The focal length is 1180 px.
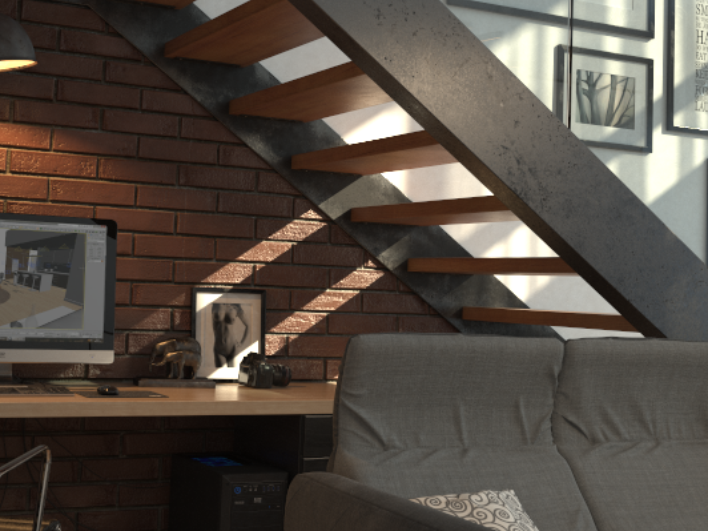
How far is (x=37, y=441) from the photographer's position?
3.85m

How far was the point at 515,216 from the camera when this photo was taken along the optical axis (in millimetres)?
3735

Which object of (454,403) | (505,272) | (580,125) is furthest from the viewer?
(505,272)

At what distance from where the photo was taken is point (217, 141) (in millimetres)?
4152

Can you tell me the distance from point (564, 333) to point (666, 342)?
1524mm

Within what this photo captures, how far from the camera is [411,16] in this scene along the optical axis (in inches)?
123

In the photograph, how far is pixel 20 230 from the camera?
367 cm

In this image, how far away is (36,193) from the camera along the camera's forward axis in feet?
12.6

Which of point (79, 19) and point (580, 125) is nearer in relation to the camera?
point (580, 125)

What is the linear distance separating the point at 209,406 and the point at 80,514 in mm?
757

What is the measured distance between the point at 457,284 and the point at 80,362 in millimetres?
1549

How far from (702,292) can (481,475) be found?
1.05m

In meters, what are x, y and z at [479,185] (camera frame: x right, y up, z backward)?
(0.50, 0.32, -4.66)

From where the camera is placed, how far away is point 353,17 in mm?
3030

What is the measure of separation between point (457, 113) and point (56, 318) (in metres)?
1.43

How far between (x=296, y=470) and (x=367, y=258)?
1029 millimetres

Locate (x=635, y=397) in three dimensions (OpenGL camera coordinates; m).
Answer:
(0.78, -0.36, -3.31)

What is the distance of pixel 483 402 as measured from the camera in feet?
10.1

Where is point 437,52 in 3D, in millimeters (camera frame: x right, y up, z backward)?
(224, 573, -3149)

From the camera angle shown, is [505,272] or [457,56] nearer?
[457,56]

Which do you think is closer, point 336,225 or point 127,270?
point 127,270

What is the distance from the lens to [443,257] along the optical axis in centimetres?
456

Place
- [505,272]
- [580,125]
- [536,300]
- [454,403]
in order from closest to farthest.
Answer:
[454,403] → [580,125] → [505,272] → [536,300]
